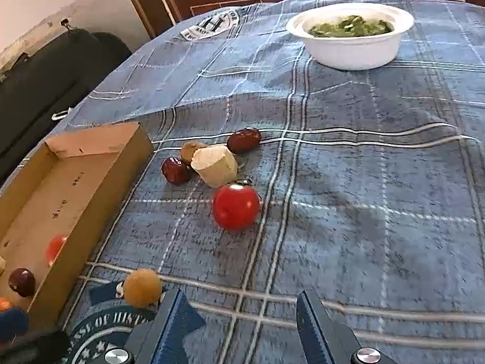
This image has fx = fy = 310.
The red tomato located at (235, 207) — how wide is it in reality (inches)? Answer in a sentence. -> Side to side, the width of the red tomato located at (235, 207) is about 1.3 in.
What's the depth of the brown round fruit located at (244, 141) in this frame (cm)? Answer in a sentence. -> The depth of the brown round fruit located at (244, 141) is 26.7 cm.
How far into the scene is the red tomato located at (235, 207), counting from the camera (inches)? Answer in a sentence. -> The red tomato located at (235, 207) sits 8.2 in from the camera.
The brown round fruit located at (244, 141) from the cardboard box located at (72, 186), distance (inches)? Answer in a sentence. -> The distance separating the brown round fruit located at (244, 141) and the cardboard box located at (72, 186) is roughly 8.6 in.
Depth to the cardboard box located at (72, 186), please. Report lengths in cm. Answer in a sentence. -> In camera coordinates, the cardboard box located at (72, 186) has a depth of 33.7 cm.
